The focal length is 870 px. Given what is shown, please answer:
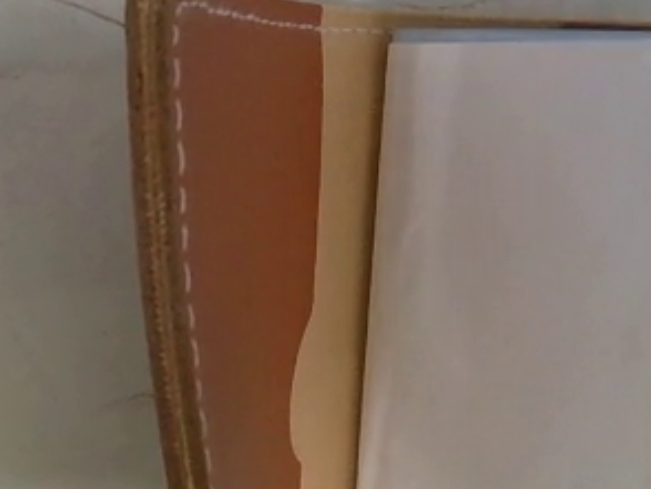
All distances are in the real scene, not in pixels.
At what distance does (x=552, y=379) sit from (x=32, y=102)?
7.2 cm

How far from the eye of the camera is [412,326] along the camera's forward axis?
4.84 inches

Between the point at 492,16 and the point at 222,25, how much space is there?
0.160ft

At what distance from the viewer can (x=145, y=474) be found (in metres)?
0.123

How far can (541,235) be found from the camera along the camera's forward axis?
109 mm

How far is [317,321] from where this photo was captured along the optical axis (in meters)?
0.125

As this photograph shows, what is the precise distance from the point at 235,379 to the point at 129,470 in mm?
22

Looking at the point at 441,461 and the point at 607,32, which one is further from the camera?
the point at 607,32

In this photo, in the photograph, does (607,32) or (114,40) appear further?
(607,32)

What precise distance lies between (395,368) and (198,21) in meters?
0.055

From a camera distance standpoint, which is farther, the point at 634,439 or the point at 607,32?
the point at 607,32

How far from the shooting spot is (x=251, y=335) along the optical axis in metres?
0.116

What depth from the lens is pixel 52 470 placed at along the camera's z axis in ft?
0.379

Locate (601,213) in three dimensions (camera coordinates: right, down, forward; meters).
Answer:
(0.031, -0.004, 0.104)

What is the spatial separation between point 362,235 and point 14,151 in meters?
0.051

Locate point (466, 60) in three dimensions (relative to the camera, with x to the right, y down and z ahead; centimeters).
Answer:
(1.8, -2.4, 11.5)

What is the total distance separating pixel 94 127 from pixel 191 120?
0.013 m

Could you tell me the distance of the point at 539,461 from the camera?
0.366 ft

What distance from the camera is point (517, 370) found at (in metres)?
0.113

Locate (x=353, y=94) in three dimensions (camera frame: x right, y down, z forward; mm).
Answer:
(4, -21, 124)

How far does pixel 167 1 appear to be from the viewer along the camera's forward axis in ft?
0.344
